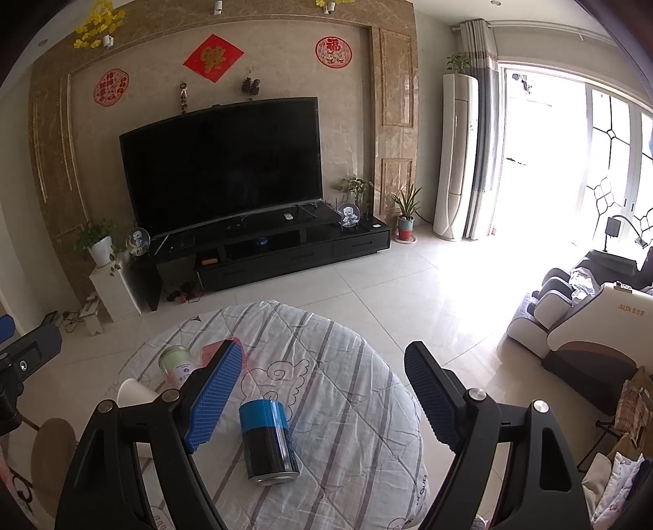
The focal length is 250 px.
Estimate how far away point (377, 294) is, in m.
1.70
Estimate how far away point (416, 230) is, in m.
2.56
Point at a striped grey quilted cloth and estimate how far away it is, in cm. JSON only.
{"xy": [352, 416], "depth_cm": 33.2}
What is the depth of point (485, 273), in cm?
187.2
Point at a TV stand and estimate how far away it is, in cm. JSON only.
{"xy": [241, 252], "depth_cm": 174.7}
